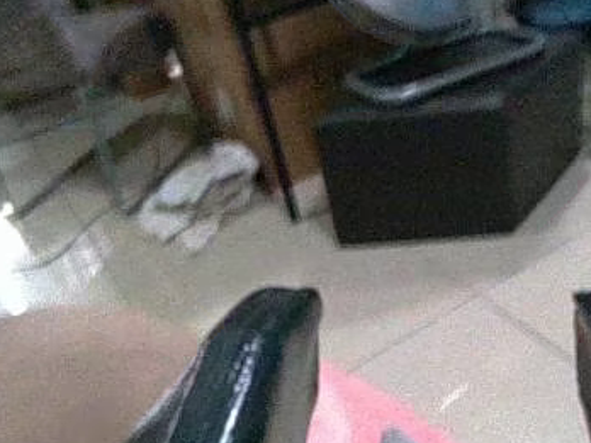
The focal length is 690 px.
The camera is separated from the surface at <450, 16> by 124.3cm.
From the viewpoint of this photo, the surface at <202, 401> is 7.0cm away.
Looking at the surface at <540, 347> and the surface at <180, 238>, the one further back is the surface at <180, 238>.
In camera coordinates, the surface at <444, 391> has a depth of 105.0cm.
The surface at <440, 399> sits 104.0cm from the camera.
